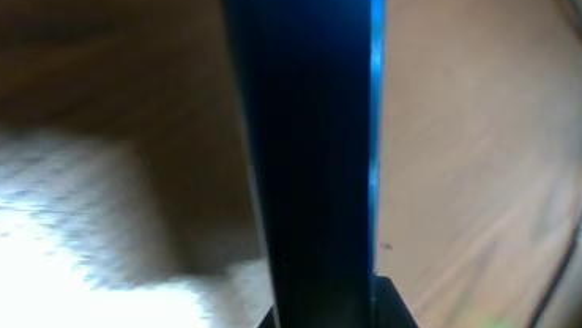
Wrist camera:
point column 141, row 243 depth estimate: 14 cm
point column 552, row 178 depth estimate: 29 cm
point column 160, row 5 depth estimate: 12 cm
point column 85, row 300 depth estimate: 13 cm
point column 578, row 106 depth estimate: 29 cm
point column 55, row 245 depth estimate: 12 cm
